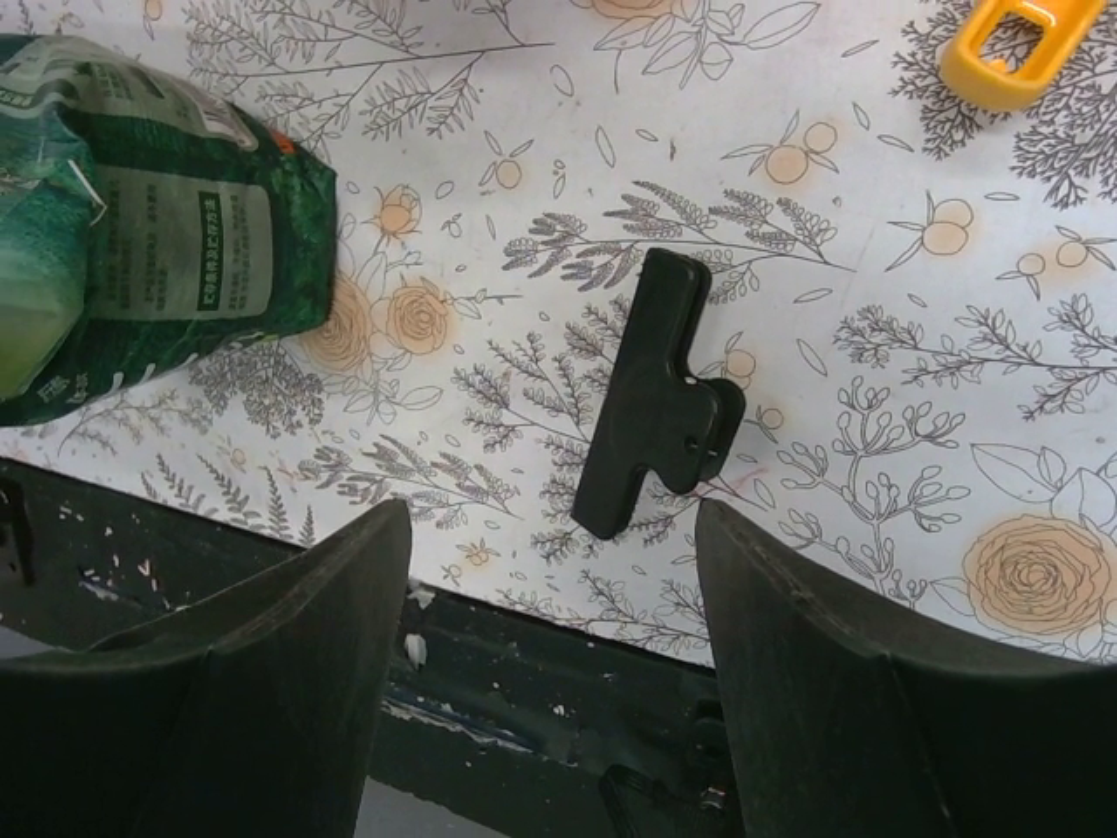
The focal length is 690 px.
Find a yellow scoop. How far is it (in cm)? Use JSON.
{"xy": [983, 82], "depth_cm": 15.1}
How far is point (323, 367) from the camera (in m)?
0.284
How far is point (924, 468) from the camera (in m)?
0.205
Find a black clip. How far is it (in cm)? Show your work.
Pixel: (669, 423)
Edge pixels: (609, 387), (740, 425)
Size in the image = √((740 - 609)² + (425 - 387)²) = 136 px
True size ≈ 4.4 cm
Depth = focal length × true size / size in the image = 690 × 4.4 / 136 = 22.3 cm
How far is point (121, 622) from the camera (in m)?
0.396
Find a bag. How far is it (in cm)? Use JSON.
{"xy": [168, 226], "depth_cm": 20.1}
